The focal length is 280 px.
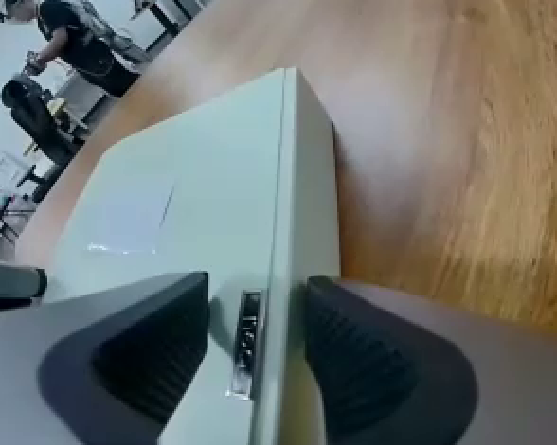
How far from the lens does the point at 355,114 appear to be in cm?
20.3

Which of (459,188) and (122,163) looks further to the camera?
(122,163)

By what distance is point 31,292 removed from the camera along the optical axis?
18.7cm

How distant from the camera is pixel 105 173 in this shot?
0.657ft

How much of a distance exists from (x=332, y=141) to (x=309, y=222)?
0.098 m

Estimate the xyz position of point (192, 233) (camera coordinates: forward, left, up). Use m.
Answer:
(0.135, 0.041, -0.006)

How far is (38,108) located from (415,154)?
2457 millimetres

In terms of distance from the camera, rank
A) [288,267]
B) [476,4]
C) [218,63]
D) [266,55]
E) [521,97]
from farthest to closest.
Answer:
[218,63], [266,55], [476,4], [521,97], [288,267]

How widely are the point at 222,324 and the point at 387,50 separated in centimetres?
24.1

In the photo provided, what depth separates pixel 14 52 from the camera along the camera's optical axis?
2.940 m

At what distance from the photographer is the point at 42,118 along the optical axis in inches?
64.27

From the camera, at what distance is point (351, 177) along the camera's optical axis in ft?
0.607

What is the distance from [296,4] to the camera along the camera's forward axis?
1.123ft

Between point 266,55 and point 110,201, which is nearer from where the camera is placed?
point 110,201

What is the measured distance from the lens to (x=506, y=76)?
0.145 metres

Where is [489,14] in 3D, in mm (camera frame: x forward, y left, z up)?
(162, -179, 154)

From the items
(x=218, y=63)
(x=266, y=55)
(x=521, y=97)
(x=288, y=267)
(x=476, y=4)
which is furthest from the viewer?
(x=218, y=63)

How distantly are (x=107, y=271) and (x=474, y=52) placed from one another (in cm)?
28.6

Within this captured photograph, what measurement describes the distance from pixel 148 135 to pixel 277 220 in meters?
0.132

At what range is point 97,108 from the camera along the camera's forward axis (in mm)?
3977

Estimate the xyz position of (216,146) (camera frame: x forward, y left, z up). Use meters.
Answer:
(0.143, 0.032, 0.039)

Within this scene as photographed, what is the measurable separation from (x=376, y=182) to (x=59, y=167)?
2.468 m

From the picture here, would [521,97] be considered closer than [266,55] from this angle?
Yes
